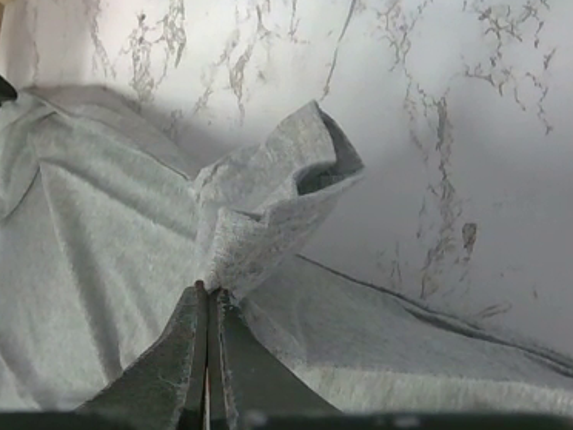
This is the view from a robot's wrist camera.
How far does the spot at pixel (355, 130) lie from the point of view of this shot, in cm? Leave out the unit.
35.9
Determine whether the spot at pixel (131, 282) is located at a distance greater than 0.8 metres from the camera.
nope
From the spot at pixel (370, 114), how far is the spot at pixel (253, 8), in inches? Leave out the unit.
4.7
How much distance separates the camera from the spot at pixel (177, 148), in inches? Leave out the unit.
17.4
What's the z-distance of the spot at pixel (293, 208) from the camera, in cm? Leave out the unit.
15.6
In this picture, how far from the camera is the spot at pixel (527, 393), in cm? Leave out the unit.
28.4
